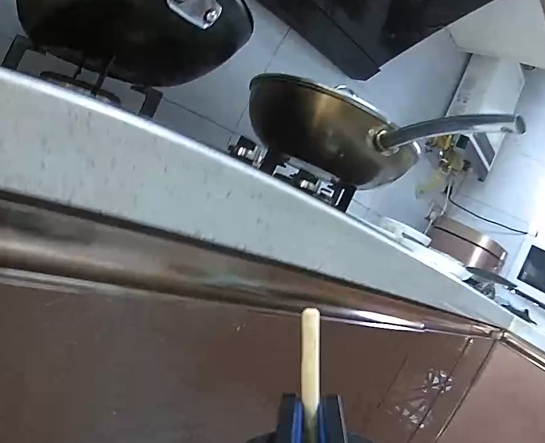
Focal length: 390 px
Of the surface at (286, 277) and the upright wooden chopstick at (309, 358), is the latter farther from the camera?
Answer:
no
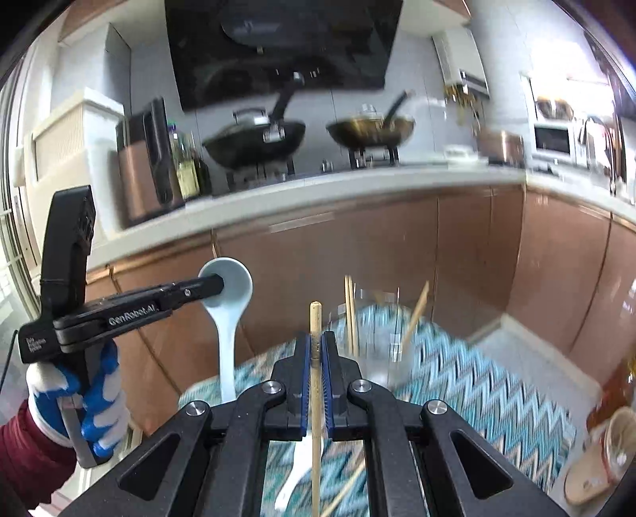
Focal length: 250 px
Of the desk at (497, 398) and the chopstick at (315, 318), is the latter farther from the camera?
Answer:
no
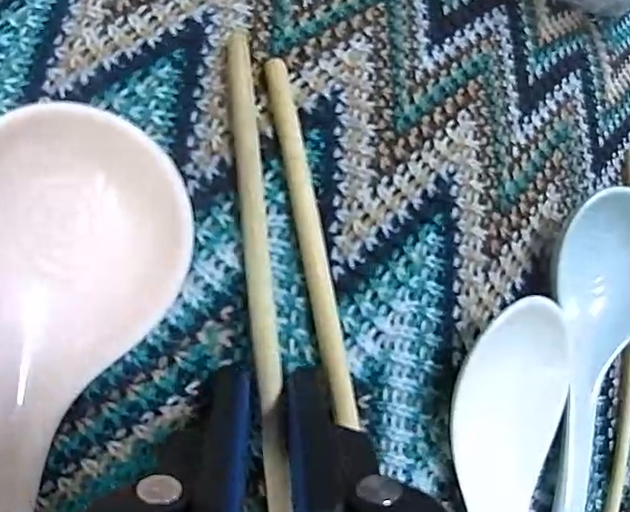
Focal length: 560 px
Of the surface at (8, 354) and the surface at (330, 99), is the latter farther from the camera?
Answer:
yes
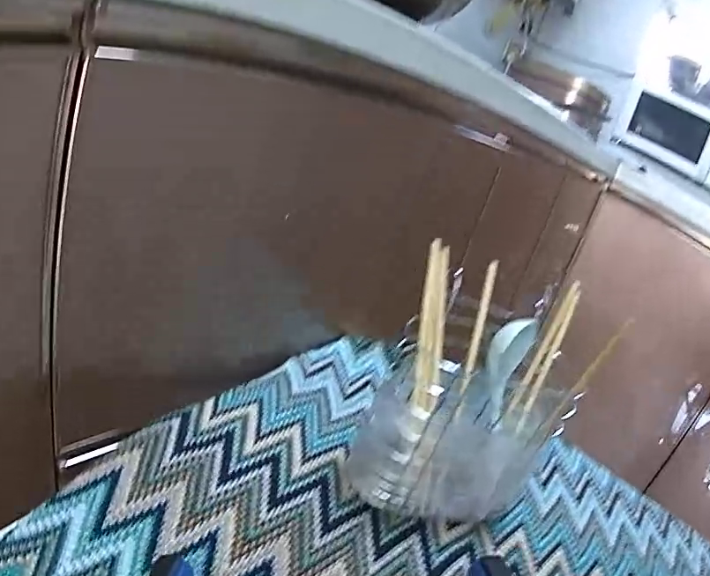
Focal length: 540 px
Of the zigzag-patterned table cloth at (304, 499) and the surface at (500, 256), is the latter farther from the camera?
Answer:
yes
